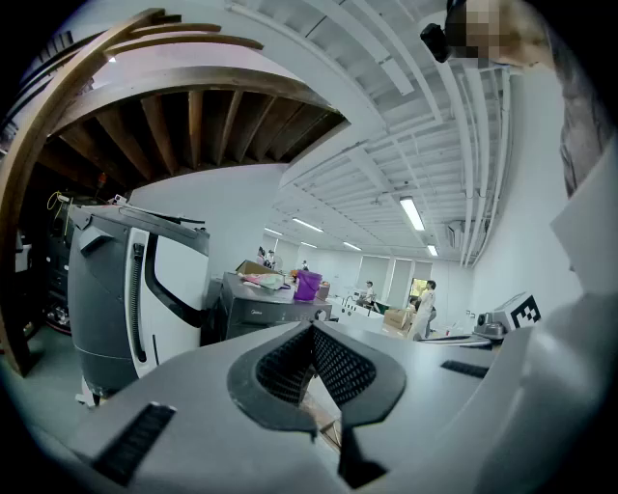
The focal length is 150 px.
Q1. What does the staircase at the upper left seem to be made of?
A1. The staircase seems to be made of wood.

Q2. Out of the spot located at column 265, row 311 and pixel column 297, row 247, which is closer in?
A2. the spot located at column 265, row 311

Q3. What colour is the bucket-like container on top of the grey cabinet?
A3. The container is purple.

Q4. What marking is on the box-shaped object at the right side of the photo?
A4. A black-and-white square marker pattern.

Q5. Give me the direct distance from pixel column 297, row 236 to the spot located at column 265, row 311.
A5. 4.39 m or so.

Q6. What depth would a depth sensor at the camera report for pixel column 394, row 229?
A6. 3.26 m from the camera.

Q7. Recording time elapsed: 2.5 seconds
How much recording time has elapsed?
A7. 2.5 seconds

